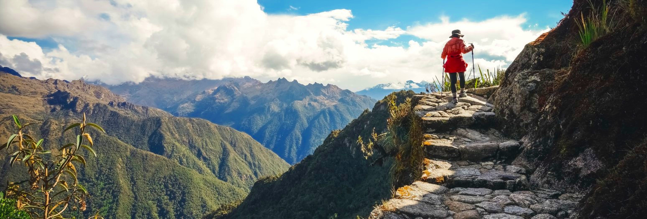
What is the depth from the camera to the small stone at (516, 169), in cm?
551.6
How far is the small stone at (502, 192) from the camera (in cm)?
495.3
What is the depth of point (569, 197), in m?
4.42
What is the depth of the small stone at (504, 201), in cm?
466.8
